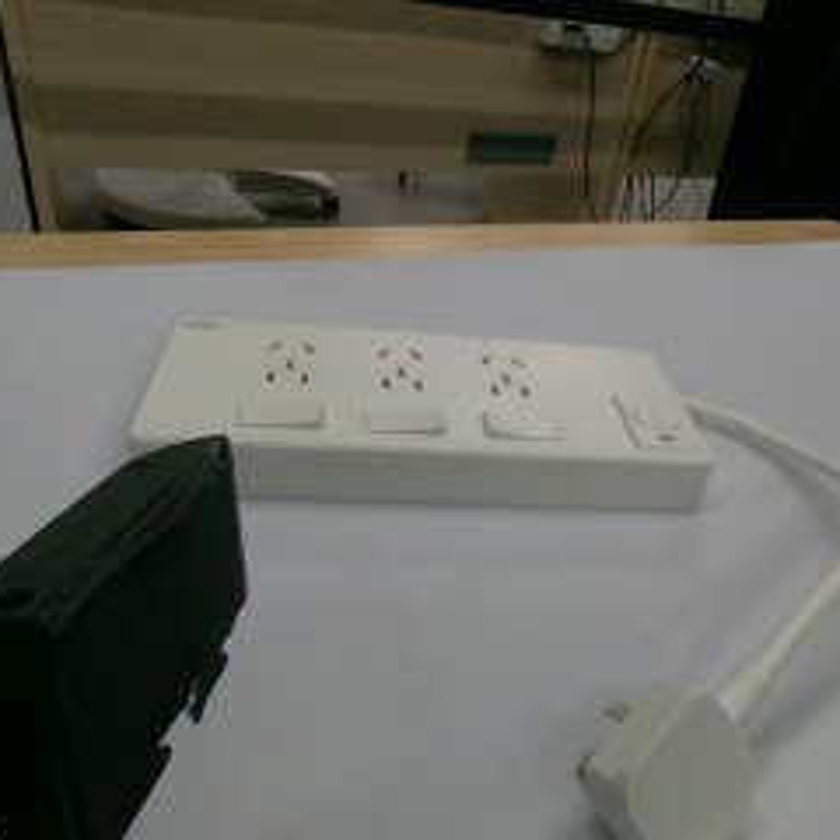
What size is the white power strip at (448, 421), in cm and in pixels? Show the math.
True size: about 21.0 cm
Edges: (143, 400), (702, 440)
Size in pixels = sqrt((702 - 143)^2 + (440 - 400)^2) = 560 px
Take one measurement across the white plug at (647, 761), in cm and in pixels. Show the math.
True size: about 4.3 cm
Edges: (586, 761), (754, 761)
Size in pixels = 754 - 586 = 168 px
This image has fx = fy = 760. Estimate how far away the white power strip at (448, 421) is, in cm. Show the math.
Depth = focal length * true size / size in pixels = 760 * 21.0 / 560 = 28.5 cm
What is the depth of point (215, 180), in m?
1.861
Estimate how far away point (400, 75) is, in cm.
142.0
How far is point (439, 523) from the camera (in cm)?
27.6
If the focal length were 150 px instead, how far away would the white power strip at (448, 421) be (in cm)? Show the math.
Depth = focal length * true size / size in pixels = 150 * 21.0 / 560 = 5.6 cm
